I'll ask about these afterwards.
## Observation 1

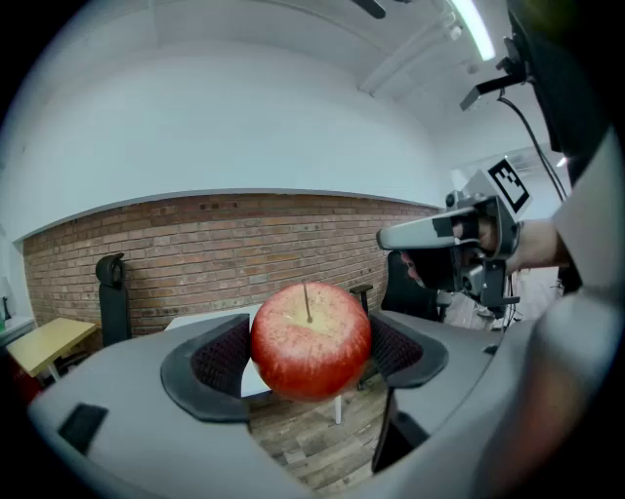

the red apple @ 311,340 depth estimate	62mm
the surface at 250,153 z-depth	710mm
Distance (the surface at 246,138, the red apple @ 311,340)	998mm
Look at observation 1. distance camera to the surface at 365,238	1273mm
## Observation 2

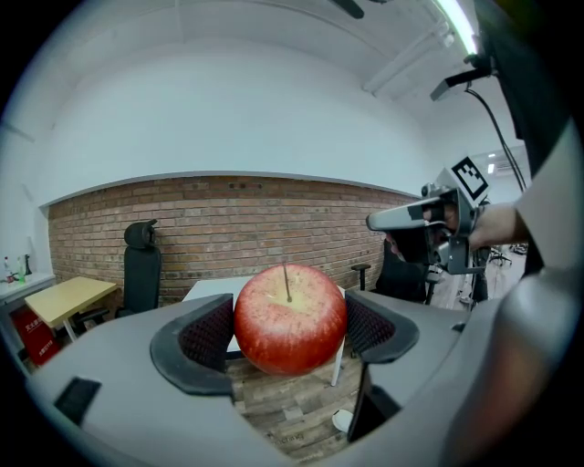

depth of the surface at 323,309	66mm
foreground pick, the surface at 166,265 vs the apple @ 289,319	The apple @ 289,319
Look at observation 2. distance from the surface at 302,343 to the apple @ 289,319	13mm
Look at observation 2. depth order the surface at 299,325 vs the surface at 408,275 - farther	The surface at 408,275
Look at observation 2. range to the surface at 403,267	1068mm
